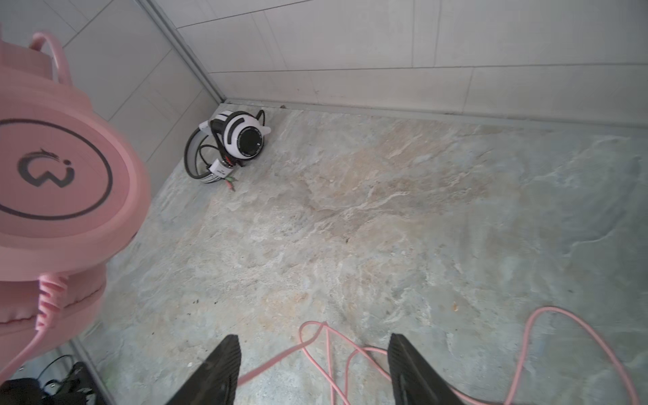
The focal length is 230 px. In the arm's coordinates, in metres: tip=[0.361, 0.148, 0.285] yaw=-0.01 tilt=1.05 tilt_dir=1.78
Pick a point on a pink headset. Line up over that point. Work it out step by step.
Pink headset: at (75, 189)
Going straight down, the gripper lands at: (377, 359)
Offset right in the picture ≈ -0.120 m
Offset up in the picture ≈ 0.074 m
Picture right, in the arm's axes = (cos(yaw), sin(yaw)) = (cos(-0.01), sin(-0.01)) = (1.000, -0.010)
Picture up, in the arm's axes = (-sin(yaw), cos(yaw)) = (0.010, 1.000)
Move = offset right × picture right + offset up × picture up = -0.120 × (1.000, -0.010) + 0.074 × (0.010, 1.000) = (-0.119, 0.075) m
Target = tip + move = (0.361, 0.148) + (-0.119, 0.075) = (0.242, 0.223) m
Length of the move = √((-0.119)² + 0.075²) = 0.141 m
Lined up before moving (within 0.02 m)? 0.141 ≥ 0.02, so no
